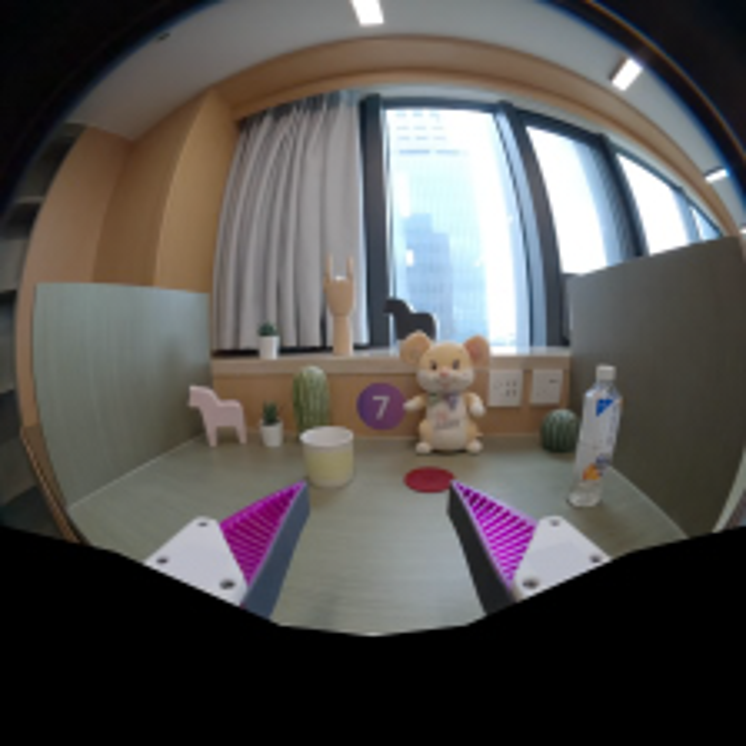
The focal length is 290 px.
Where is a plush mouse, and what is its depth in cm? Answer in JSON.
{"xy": [444, 368], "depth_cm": 57.1}
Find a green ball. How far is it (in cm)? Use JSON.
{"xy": [561, 427], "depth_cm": 51.2}
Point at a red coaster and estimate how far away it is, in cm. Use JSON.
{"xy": [427, 477], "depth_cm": 48.8}
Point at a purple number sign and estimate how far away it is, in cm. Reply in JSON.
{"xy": [377, 404], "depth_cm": 70.4}
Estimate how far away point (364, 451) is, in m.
0.631
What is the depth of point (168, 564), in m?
0.058
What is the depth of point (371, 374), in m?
0.695
